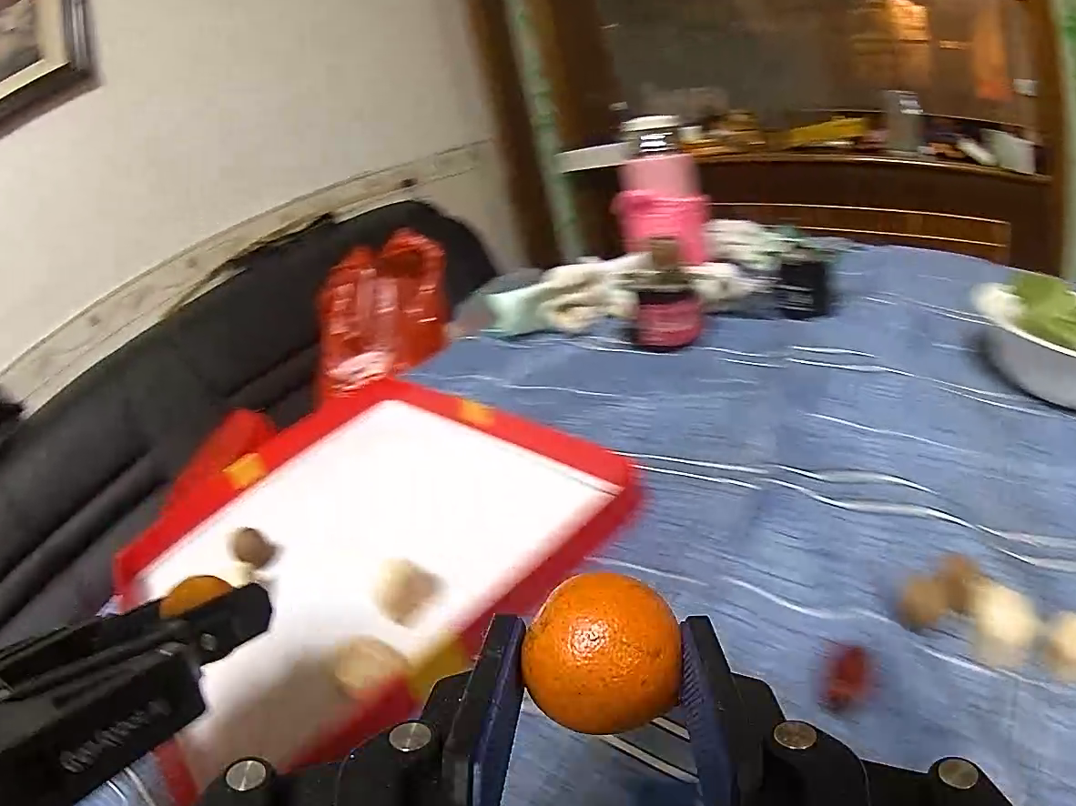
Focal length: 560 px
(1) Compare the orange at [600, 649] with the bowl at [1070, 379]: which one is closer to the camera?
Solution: the orange
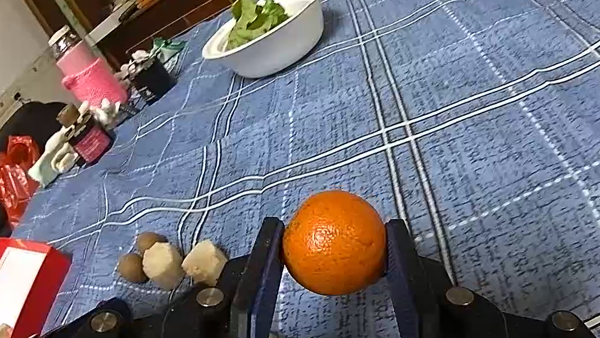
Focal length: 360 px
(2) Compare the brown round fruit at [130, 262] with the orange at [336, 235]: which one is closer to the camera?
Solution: the orange
